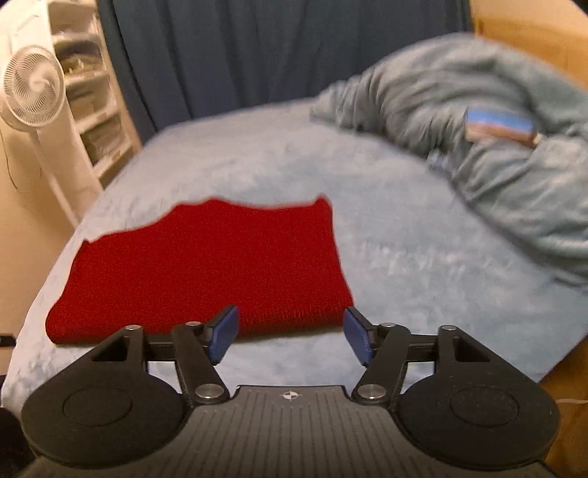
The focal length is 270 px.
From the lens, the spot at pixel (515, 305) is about 30 cm away.
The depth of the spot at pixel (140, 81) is 110 cm.
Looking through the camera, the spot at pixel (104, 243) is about 48 cm away.
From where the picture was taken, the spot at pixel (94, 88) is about 97 cm away.
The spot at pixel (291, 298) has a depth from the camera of 33 cm.
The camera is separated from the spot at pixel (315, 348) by 31 cm.
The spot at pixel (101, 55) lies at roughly 93 cm from the camera.
